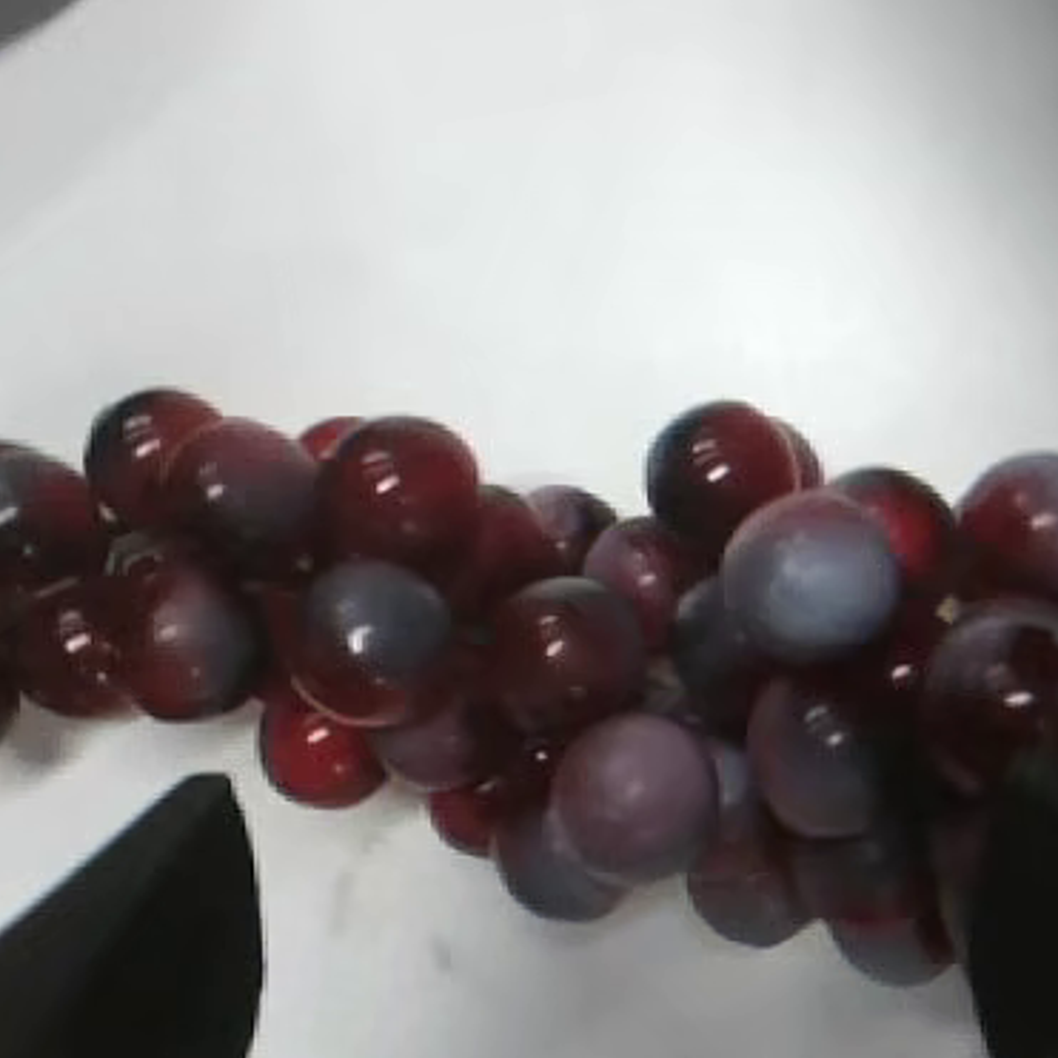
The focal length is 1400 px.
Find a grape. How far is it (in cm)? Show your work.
Location: (808, 571)
Endpoints: (735, 615), (885, 540)
Span in pixels = sqrt((885 - 735)^2 + (615 - 540)^2) = 168 px
Real span ≈ 1.6 cm
Depth = focal length * real span / span in pixels = 1400 * 1.6 / 168 = 13.3 cm
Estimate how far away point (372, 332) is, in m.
0.199
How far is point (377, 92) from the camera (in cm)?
19.9
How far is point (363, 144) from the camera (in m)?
0.199
